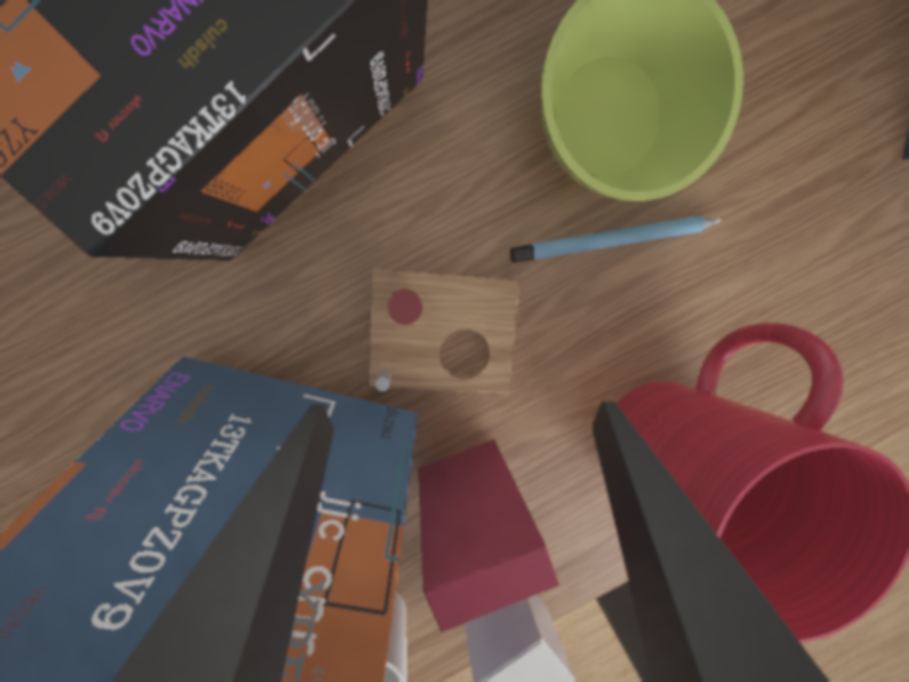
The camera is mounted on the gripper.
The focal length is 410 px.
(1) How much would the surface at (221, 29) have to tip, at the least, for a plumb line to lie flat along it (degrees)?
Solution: 90
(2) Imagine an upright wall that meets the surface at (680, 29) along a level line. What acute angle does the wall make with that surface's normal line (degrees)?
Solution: 69
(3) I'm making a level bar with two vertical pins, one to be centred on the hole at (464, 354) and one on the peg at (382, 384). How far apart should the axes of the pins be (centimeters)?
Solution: 4.5
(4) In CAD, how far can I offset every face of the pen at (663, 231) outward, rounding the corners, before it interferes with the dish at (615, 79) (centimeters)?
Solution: 2.0
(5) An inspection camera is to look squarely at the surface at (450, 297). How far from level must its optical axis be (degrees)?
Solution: 90
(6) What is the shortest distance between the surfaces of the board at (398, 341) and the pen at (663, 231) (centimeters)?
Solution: 0.9
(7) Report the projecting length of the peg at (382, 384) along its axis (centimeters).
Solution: 2.1
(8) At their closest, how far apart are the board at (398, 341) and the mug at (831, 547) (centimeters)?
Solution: 6.6
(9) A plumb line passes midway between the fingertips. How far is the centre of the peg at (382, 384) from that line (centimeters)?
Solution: 3.3
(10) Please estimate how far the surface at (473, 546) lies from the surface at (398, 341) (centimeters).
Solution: 10.6
